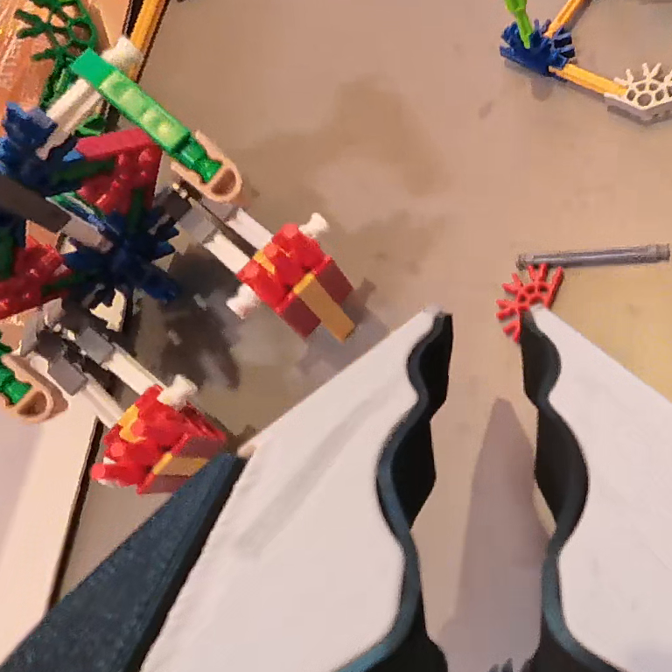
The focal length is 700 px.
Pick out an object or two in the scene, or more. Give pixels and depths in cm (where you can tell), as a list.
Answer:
- small red connector (528, 293)
- grey rod (591, 256): 17.9 cm
- multi-coloured model (65, 206)

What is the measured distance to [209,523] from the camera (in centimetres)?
8.8

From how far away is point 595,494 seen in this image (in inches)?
3.20

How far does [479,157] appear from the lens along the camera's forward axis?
0.687 ft

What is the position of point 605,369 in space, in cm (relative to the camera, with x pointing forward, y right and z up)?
(10.6, 4.3, -0.6)

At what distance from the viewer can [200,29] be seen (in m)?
0.282

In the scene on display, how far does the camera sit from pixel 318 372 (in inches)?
8.41

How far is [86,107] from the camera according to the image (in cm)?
18.0

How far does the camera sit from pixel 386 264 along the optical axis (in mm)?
214

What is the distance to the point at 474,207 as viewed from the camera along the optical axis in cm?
20.5
